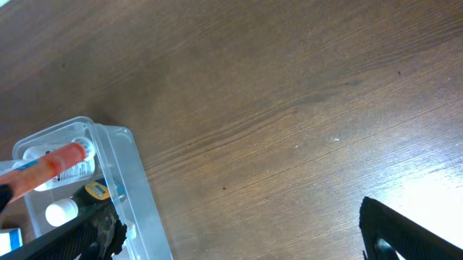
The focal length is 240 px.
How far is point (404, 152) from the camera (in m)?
0.322
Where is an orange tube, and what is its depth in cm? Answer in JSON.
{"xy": [26, 177], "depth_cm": 23.6}
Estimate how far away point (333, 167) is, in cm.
33.9
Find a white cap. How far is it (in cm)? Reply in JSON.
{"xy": [61, 211], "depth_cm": 28.7}
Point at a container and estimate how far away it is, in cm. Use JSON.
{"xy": [118, 162], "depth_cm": 33.0}
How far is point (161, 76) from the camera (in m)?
0.385
